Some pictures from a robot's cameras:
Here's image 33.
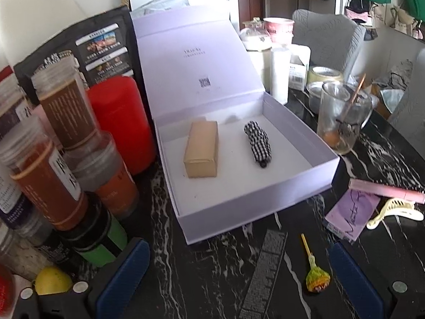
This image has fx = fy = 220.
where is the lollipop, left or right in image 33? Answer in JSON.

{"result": "right"}

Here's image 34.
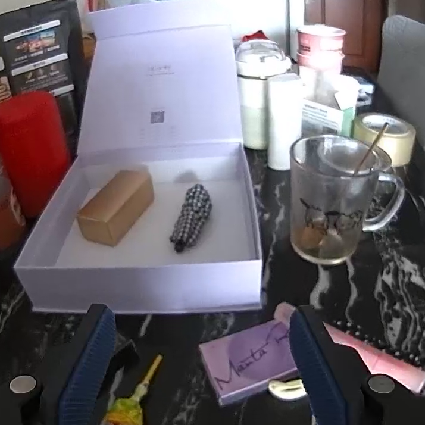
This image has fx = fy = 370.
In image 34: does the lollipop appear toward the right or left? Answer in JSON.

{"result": "left"}

